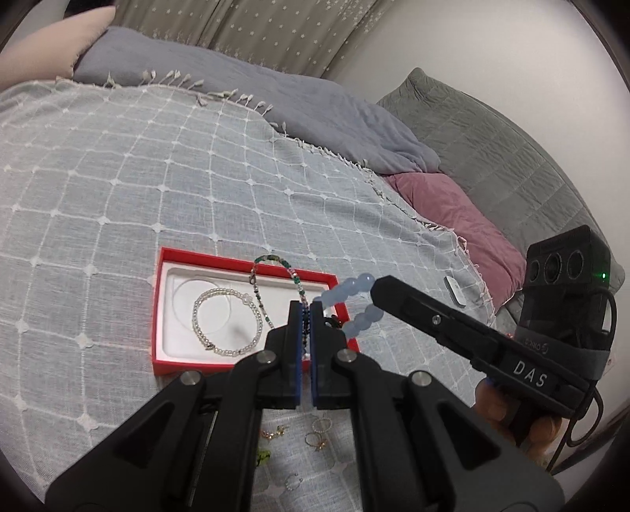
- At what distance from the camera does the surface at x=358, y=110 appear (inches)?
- About 42.3 in.
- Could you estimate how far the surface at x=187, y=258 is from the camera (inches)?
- It's roughly 7.3 in from the lens.
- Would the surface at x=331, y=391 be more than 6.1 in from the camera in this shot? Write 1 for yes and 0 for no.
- 0
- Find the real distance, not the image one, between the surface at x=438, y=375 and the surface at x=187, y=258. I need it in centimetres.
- I'd say 40.5 cm.
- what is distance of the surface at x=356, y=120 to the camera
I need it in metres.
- It's roughly 1.022 m from the lens.
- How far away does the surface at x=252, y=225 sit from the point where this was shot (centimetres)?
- Roughly 32.8 cm.
